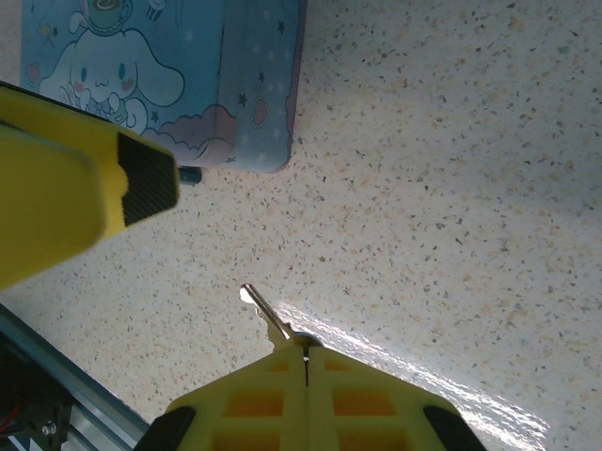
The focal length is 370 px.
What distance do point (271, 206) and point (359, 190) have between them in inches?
2.40

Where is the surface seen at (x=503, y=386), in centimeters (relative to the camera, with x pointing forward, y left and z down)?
(18.0, -10.0, 7.8)

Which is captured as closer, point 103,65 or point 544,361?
point 544,361

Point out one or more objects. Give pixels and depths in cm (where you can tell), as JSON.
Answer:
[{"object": "small key", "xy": [267, 312]}, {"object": "padlock", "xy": [190, 173]}, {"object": "pale-blue cartoon tin", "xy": [180, 76], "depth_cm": 17.3}]

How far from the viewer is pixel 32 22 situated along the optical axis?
0.232m

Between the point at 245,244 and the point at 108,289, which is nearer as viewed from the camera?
the point at 245,244

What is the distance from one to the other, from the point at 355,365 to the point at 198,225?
215 millimetres

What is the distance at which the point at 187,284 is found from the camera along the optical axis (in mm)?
280

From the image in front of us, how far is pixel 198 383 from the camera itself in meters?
0.279

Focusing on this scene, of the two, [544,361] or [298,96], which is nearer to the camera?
[544,361]

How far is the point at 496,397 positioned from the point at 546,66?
16.1cm

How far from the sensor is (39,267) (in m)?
0.051

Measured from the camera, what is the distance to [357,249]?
21.4cm

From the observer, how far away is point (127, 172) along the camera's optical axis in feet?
0.312

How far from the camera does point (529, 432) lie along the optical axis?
0.176 metres

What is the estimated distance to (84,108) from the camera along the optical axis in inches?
8.31

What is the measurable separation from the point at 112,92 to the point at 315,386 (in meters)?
0.196

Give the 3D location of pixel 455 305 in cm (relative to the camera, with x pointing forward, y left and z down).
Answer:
(18.9, -7.9, 4.0)
